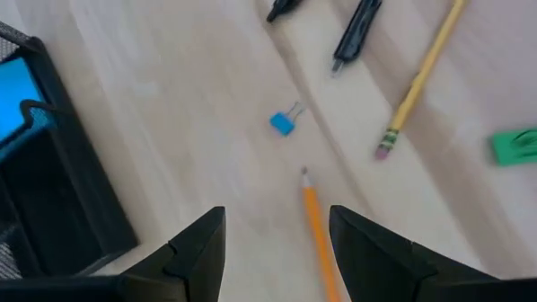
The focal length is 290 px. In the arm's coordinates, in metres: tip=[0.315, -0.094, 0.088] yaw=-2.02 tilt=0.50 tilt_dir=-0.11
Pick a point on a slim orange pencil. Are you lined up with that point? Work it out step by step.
Slim orange pencil: at (310, 197)
Where the gripper would land: (292, 208)
Error right in the picture: about 0.012 m
Error up in the picture: about 0.007 m
Picture right, in the arm's axes = (cos(yaw), sin(yaw)) = (cos(-2.02), sin(-2.02)) = (-0.434, -0.901)
Picture up, in the arm's axes = (-sin(yaw), cos(yaw)) = (0.901, -0.434)
Move = error right * picture right + error up * picture up = 0.012 * (-0.434, -0.901) + 0.007 * (0.901, -0.434) = (0.001, -0.014) m
Target = tip + move = (0.315, -0.094) + (0.001, -0.014) = (0.316, -0.108) m
Length of the move = sqrt(0.001^2 + (-0.014)^2) = 0.014 m
Lined up (within 0.02 m)? 0.014 < 0.02, so yes
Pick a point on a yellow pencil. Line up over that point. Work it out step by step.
Yellow pencil: at (408, 104)
Where the gripper would land: (292, 208)
Error right in the picture: about 0.076 m
Error up in the picture: about 0.066 m
Picture right, in the arm's axes = (cos(yaw), sin(yaw)) = (cos(-2.02), sin(-2.02)) = (-0.434, -0.901)
Picture up, in the arm's axes = (-sin(yaw), cos(yaw)) = (0.901, -0.434)
Move = error right * picture right + error up * picture up = 0.076 * (-0.434, -0.901) + 0.066 * (0.901, -0.434) = (0.026, -0.097) m
Target = tip + move = (0.315, -0.094) + (0.026, -0.097) = (0.341, -0.191) m
Length of the move = sqrt(0.026^2 + (-0.097)^2) = 0.100 m
Lined up already (within 0.02 m)? 0.100 >= 0.02, so no
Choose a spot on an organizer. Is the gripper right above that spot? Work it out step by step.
Organizer: at (47, 228)
Where the gripper would land: (292, 208)
Error right in the picture: about -0.185 m
Error up in the picture: about -0.016 m
Picture right, in the arm's axes = (cos(yaw), sin(yaw)) = (cos(-2.02), sin(-2.02)) = (-0.434, -0.901)
Picture up, in the arm's axes = (-sin(yaw), cos(yaw)) = (0.901, -0.434)
Move = error right * picture right + error up * picture up = -0.185 * (-0.434, -0.901) + (-0.016) * (0.901, -0.434) = (0.066, 0.174) m
Target = tip + move = (0.315, -0.094) + (0.066, 0.174) = (0.381, 0.080) m
Length of the move = sqrt(0.066^2 + 0.174^2) = 0.186 m
Lined up (within 0.02 m)? 0.186 >= 0.02, so no
